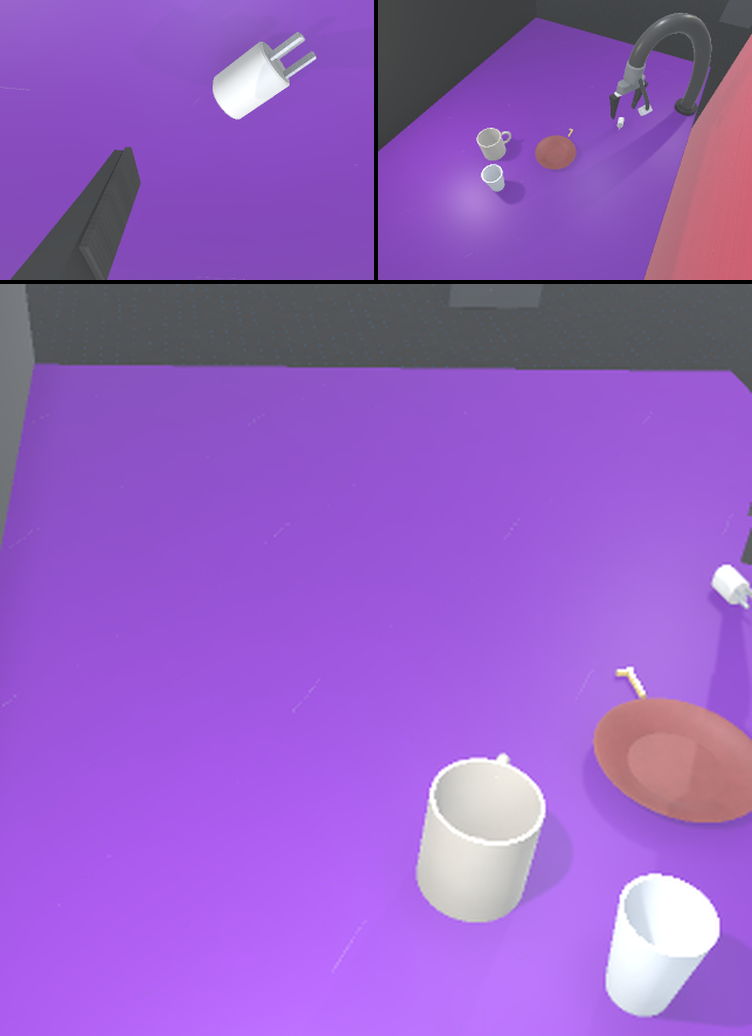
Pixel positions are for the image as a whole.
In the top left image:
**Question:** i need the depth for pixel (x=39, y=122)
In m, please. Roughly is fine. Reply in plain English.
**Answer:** The depth of pixel (x=39, y=122) is 0.21 meters.

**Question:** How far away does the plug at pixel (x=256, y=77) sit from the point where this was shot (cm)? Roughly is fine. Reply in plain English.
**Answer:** Seen from the camera, the plug at pixel (x=256, y=77) lies at a depth of 13 centimeters.

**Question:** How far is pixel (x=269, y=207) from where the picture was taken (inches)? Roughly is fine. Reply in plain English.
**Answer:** Along the camera's viewing axis, pixel (x=269, y=207) is 9 inches out.

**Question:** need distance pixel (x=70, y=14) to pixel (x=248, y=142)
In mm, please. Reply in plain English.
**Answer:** The distance of pixel (x=70, y=14) from pixel (x=248, y=142) is about 128 millimeters.

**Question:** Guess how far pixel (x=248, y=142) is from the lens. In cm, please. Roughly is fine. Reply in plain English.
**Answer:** Looking through the camera, pixel (x=248, y=142) is about 19 centimeters away.

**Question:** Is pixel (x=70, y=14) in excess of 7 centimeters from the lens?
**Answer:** Yes

